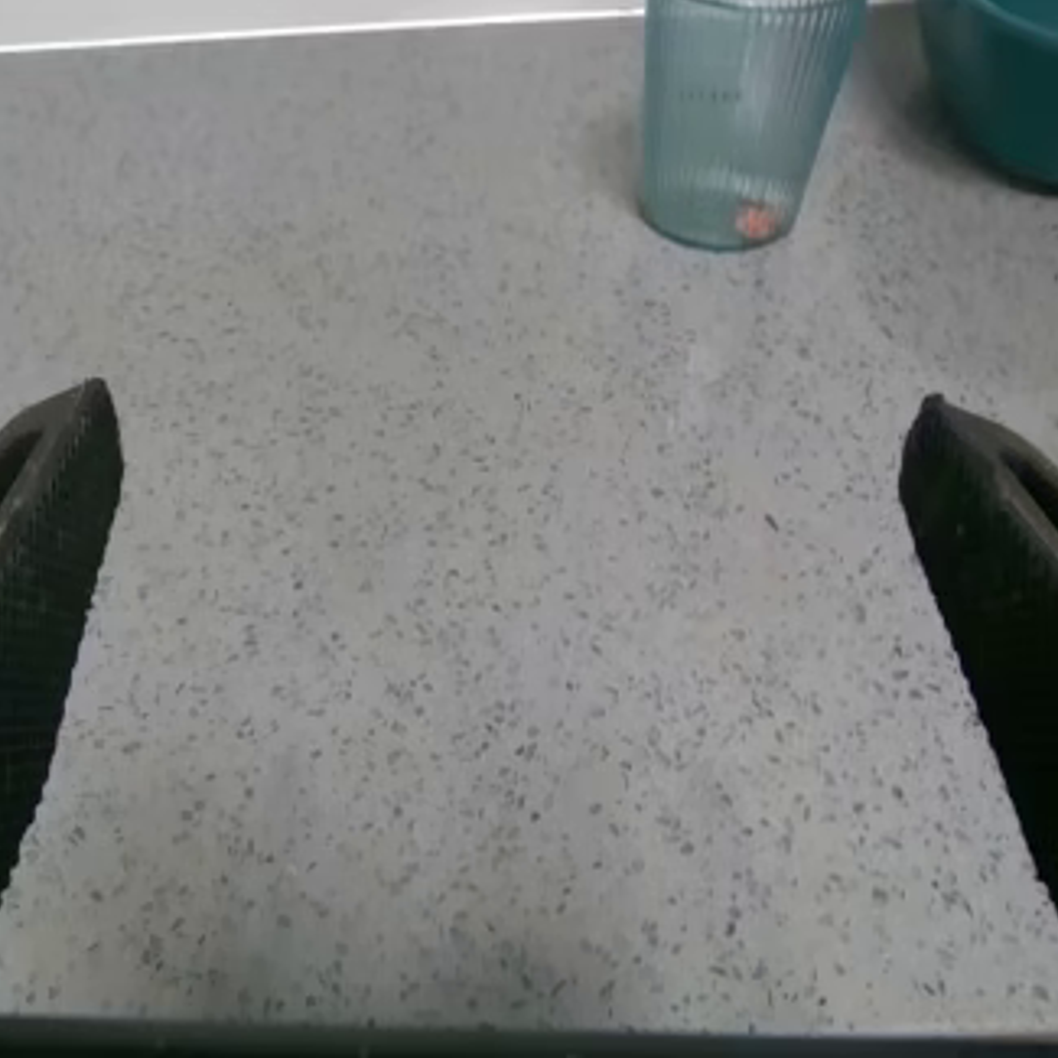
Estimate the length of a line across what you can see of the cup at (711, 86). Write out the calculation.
Physical size ≈ 7.5 cm
Opposite edges: (642, 84), (837, 90)
Size in the image = sqrt((837 - 642)^2 + (90 - 84)^2) = 195 px
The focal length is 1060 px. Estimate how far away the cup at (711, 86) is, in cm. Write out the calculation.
Distance from the camera = focal length * physical size / size in the image = 1060 * 7.5 / 195 = 40.8 cm
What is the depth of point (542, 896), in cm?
26.5
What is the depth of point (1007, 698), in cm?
10.0
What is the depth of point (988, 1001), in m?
0.24
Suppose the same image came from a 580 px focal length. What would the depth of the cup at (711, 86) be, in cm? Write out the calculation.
Distance from the camera = focal length * physical size / size in the image = 580 * 7.5 / 195 = 22.3 cm
